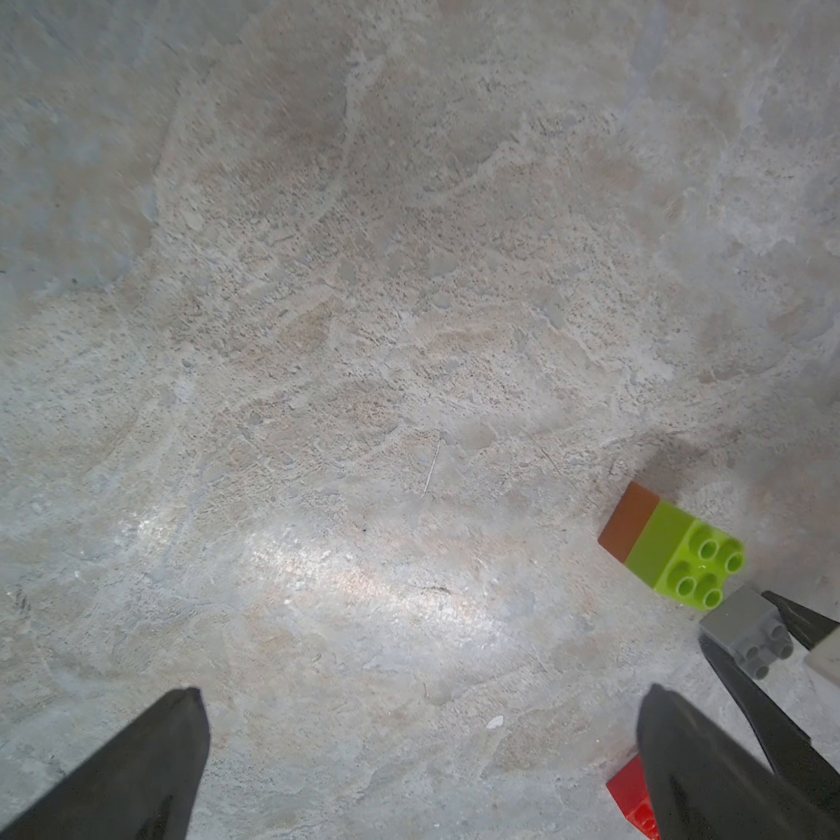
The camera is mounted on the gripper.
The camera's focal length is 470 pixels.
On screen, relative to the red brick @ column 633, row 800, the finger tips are higher.
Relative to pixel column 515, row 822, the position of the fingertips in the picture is higher.
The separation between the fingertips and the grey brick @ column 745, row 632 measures 8.3 inches.
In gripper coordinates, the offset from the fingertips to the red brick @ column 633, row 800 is 4.6 inches to the right, 7.6 inches down and 3.3 inches forward.
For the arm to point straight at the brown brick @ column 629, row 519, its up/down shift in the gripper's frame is 1.3 inches down.
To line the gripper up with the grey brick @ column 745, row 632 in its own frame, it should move 6.2 inches to the right and 3.7 inches down.
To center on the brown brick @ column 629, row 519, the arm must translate right.
